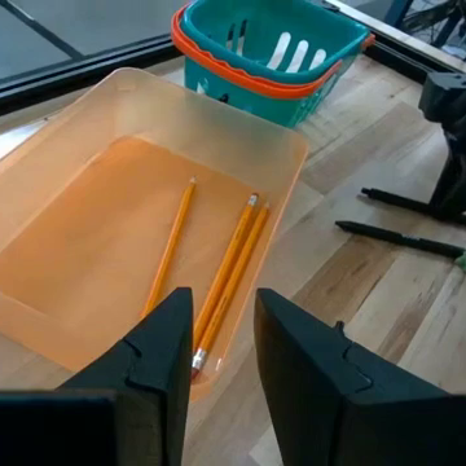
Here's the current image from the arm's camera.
> What advance is still needed to bring the fingertips level with the tray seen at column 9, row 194? Measure in centimeters.
19.3
> How much left-right adjustment before the fingers are lined up with the tray? Measure in centimeters. Positive means right.
-14.0
